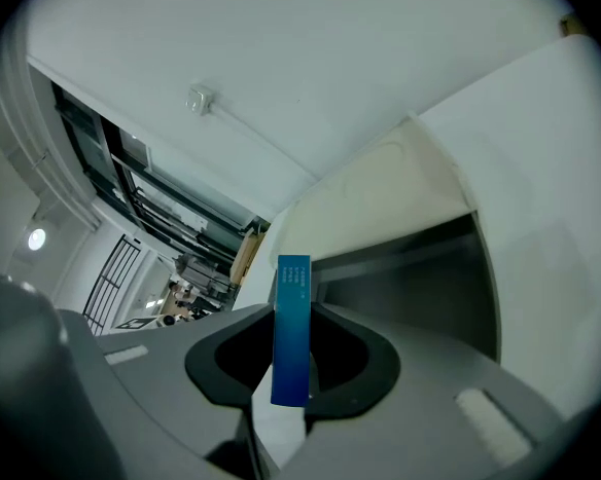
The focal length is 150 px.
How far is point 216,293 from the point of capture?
3277 mm

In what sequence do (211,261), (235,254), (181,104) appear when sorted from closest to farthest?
1. (181,104)
2. (235,254)
3. (211,261)

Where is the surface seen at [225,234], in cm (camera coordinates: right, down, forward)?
(-94.0, -5.6, 183.7)

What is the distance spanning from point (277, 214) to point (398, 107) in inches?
24.78

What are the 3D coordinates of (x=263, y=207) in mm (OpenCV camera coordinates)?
(-174, -156, 714)

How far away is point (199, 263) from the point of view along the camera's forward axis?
2.601 m

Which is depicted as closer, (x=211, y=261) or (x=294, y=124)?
(x=294, y=124)

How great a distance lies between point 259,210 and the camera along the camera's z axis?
73.4 cm

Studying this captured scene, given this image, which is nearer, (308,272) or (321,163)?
(308,272)

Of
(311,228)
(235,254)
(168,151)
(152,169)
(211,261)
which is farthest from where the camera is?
(211,261)

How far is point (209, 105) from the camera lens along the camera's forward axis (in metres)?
0.355

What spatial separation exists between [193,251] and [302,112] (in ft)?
9.990

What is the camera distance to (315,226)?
0.199m

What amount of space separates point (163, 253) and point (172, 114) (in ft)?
12.197

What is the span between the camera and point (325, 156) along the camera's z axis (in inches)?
18.12

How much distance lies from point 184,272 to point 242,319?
3182 mm

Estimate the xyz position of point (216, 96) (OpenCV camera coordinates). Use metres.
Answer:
(-0.261, -0.449, 0.331)

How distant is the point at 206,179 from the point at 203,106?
34.0cm

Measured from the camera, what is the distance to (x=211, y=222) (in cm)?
149.4

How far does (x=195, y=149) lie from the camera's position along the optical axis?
50.7 cm

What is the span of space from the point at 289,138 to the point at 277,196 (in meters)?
0.267

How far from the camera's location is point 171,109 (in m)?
0.357

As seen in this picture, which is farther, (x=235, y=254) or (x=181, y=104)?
(x=235, y=254)
